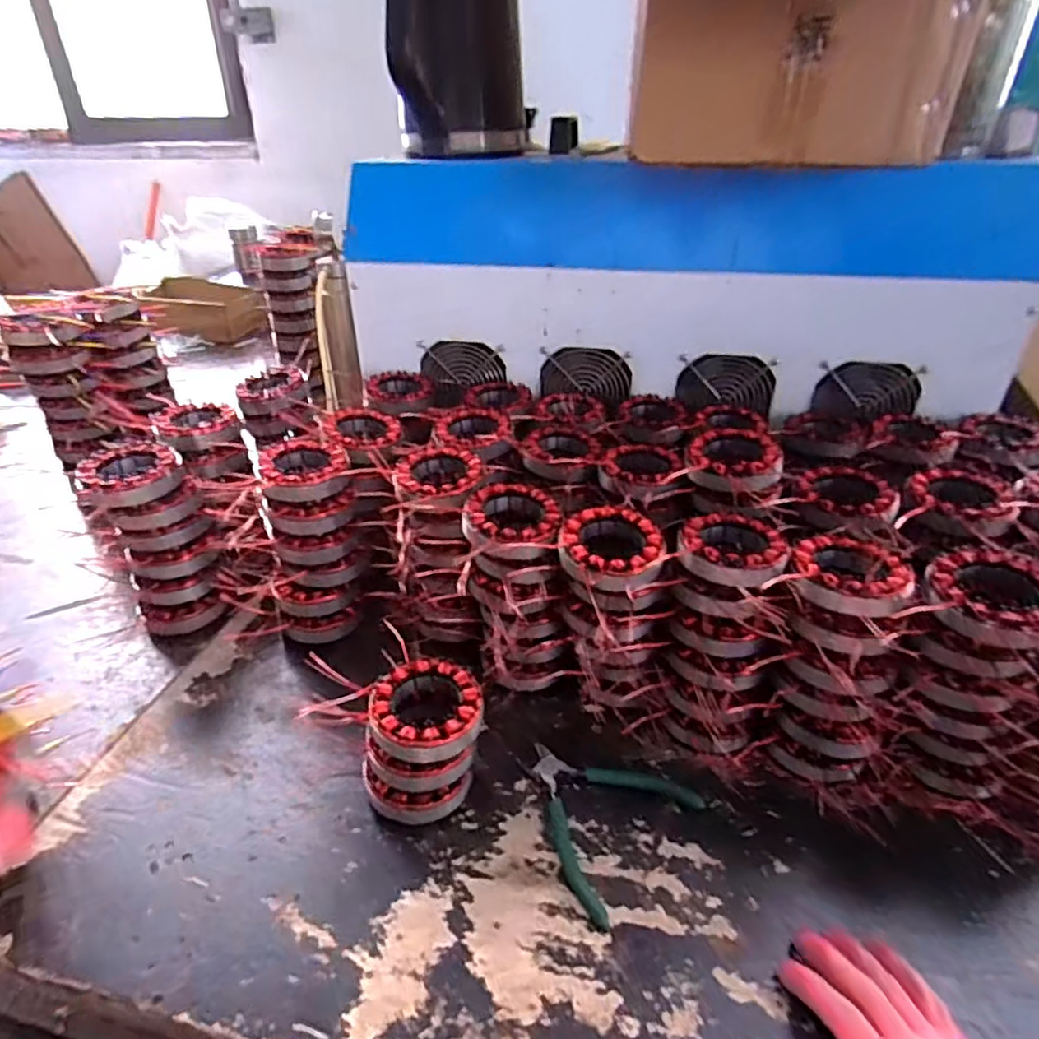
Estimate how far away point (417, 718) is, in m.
0.489
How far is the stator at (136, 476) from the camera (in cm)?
61.6
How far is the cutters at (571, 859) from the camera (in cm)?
51.3
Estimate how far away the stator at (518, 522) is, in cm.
55.7
